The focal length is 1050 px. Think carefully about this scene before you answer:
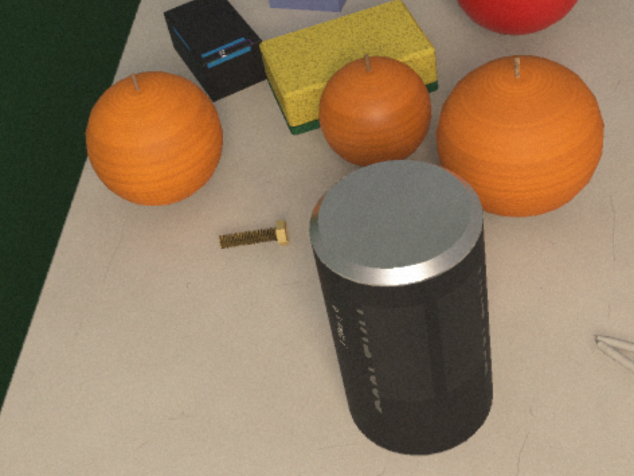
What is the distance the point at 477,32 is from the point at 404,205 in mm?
304

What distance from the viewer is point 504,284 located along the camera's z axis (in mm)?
523

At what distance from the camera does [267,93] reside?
2.167 feet

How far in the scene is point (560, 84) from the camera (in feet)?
1.670

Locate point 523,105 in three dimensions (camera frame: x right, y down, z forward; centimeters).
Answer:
(9.8, -6.3, 50.1)

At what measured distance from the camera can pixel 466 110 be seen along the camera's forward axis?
51.3cm

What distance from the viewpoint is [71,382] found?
0.522m

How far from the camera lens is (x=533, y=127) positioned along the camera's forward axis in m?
0.498

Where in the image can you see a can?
[407, 303]

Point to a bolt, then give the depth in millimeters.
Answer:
(257, 235), 561 millimeters

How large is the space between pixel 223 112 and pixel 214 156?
0.084 metres

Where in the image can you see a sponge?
[335,46]

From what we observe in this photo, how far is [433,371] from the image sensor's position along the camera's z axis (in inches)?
16.35

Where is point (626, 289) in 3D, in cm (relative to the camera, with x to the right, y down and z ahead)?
(14.9, 2.5, 50.9)

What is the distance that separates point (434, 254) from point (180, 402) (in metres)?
0.180

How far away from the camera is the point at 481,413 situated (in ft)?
1.497
